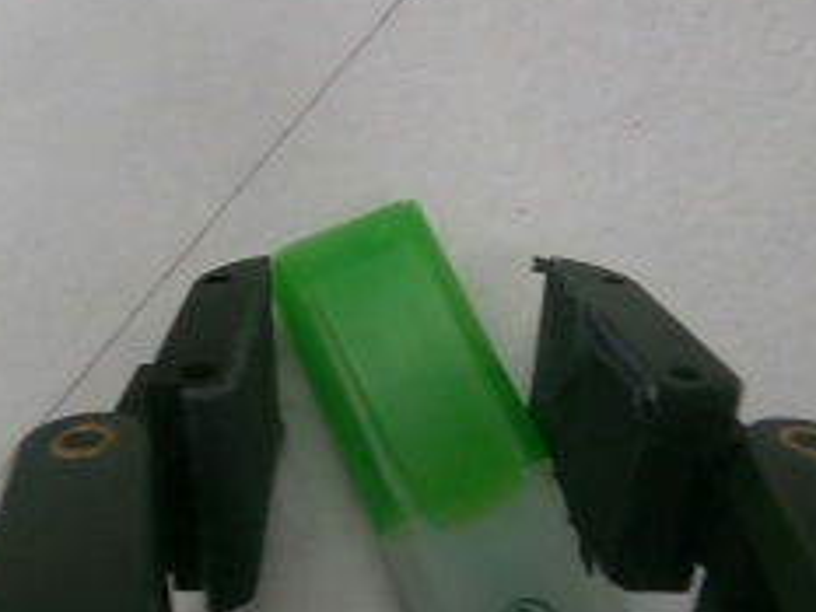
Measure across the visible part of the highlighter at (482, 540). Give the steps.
True size ≈ 2.2 cm
Edge pixels: (398, 583), (561, 502)
Size in the image = sqrt((561 - 398)^2 + (583 - 502)^2) = 182 px
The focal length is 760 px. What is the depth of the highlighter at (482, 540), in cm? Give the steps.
Depth = focal length * true size / size in the image = 760 * 2.2 / 182 = 9.2 cm
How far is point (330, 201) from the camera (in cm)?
11.6
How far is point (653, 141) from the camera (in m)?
0.120
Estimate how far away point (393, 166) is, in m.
0.118
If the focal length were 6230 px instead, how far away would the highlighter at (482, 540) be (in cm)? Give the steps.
Depth = focal length * true size / size in the image = 6230 * 2.2 / 182 = 75.3 cm
